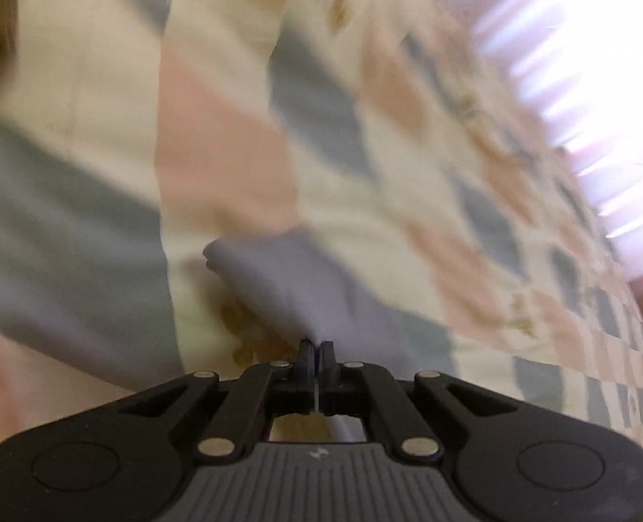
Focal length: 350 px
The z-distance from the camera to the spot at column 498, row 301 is 36.6 centimetres.
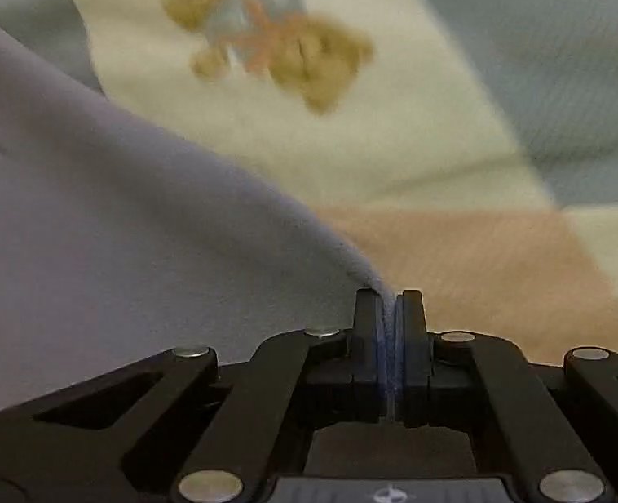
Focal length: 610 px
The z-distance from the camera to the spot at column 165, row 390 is 8.6 centimetres.
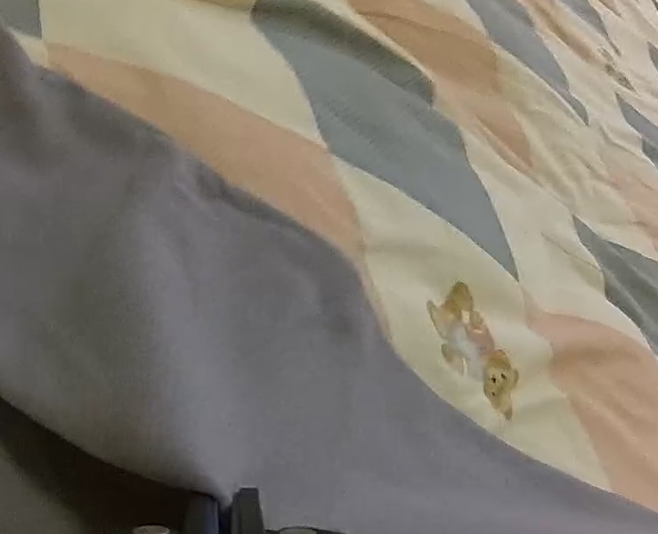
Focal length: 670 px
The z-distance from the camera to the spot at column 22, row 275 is 19.2 centimetres.
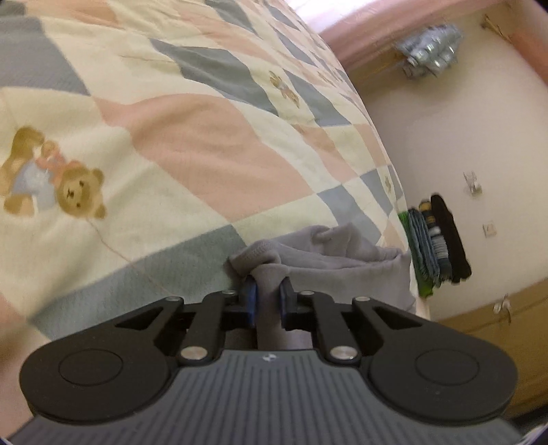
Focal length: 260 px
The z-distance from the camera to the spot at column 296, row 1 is 130.0 centimetres.
